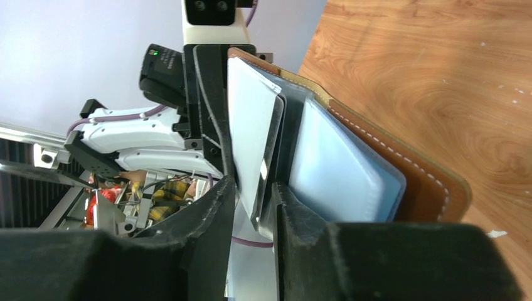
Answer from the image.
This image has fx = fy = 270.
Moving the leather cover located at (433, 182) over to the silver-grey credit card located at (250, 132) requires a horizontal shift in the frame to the left.
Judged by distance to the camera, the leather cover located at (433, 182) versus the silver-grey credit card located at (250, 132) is closer.
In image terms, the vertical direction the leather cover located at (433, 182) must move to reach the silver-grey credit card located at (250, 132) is up.
